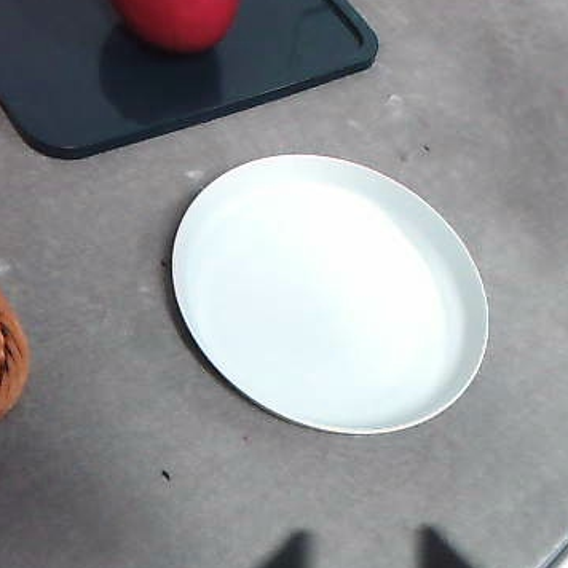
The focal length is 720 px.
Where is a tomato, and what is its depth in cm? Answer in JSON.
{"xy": [176, 15], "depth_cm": 43.3}
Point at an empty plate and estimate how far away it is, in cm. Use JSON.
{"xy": [331, 292], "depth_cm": 42.6}
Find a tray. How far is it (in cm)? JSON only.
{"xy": [53, 72], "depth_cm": 42.8}
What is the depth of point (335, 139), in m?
0.489
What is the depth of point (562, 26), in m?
0.648
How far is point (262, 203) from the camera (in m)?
0.437
